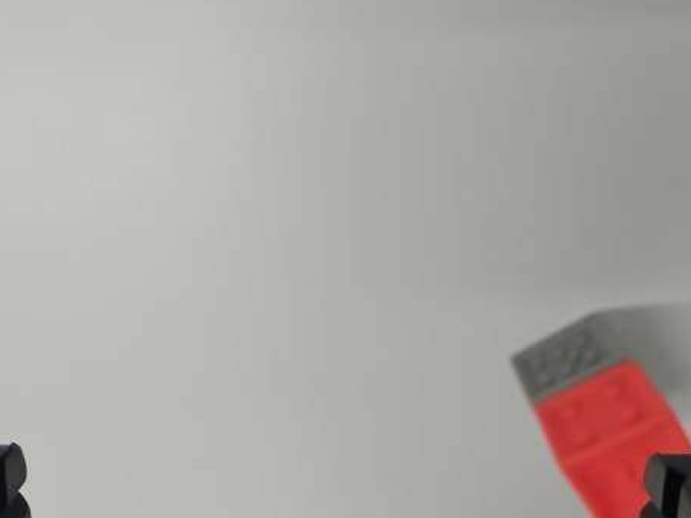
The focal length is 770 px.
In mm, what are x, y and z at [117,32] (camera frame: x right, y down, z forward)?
(-114, -113, 393)

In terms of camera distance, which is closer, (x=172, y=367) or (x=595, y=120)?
(x=595, y=120)

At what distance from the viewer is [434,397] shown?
450mm

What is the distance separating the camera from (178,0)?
1.270ft

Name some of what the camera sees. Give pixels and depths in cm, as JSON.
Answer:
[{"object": "red cube", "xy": [612, 446], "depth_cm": 33.7}, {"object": "grey cube", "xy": [570, 357], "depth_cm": 40.9}, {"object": "pale bench", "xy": [308, 124], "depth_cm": 40.4}]

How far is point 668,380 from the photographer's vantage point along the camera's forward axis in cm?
44.3

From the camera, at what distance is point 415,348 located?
0.441m

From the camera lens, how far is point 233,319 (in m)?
0.438

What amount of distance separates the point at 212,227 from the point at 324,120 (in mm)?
85

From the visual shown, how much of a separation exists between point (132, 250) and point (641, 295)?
0.281 m

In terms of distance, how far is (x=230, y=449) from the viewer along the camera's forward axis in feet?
1.524

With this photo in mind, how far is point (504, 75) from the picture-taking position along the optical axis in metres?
0.394

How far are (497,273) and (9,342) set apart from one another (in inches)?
10.96

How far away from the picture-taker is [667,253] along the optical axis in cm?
42.0

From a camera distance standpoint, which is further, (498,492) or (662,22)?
(498,492)

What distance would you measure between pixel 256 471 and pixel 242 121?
0.209 meters

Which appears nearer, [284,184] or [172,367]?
[284,184]

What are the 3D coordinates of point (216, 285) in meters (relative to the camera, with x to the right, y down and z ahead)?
(-0.072, 0.015, 0.433)
